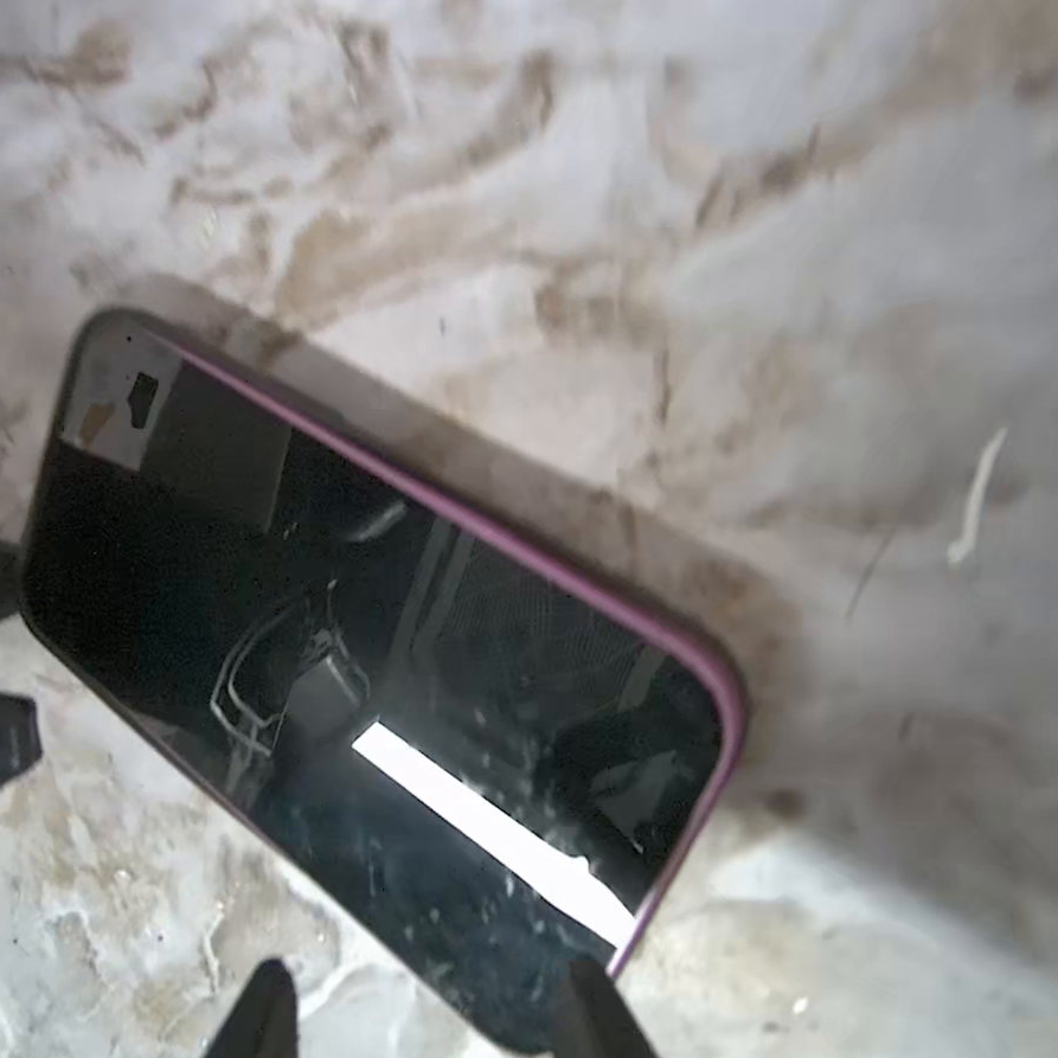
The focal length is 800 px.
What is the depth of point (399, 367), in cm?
14.8
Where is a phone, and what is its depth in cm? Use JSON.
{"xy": [462, 725], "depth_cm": 13.8}
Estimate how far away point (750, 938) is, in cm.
12.7
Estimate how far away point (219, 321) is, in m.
0.166
